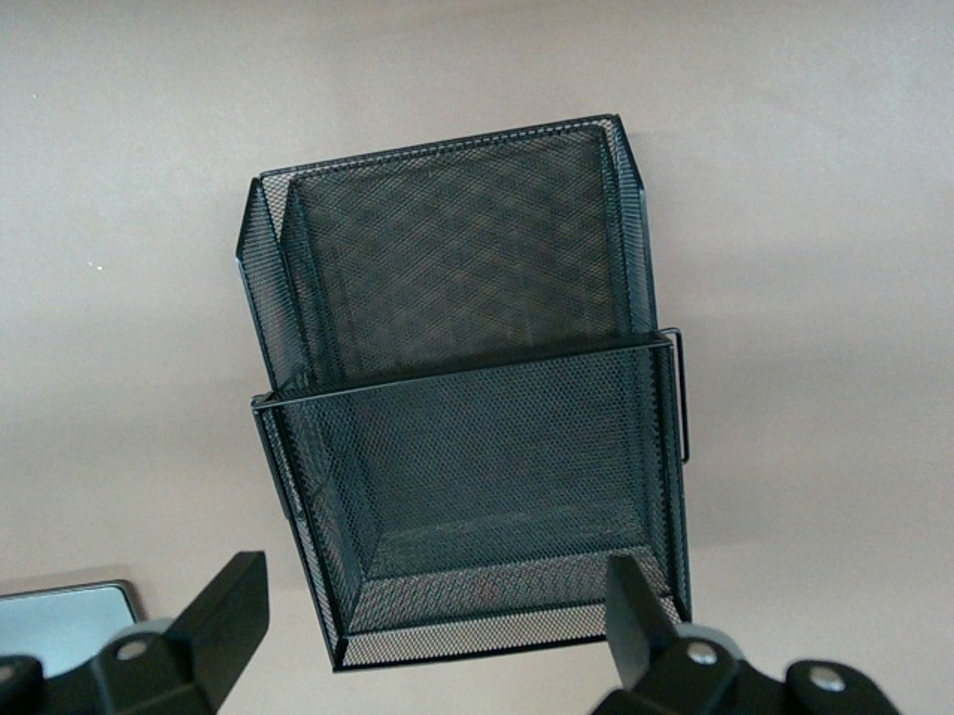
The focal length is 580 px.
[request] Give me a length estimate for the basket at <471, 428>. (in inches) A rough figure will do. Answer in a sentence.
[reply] The true length of the basket at <471, 428>, not its pixel size, is 14 in.
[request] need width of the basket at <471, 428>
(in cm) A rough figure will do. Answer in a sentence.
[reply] The basket at <471, 428> is approximately 26 cm in width.
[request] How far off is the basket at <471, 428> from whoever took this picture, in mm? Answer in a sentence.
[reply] The camera is separated from the basket at <471, 428> by 495 mm.
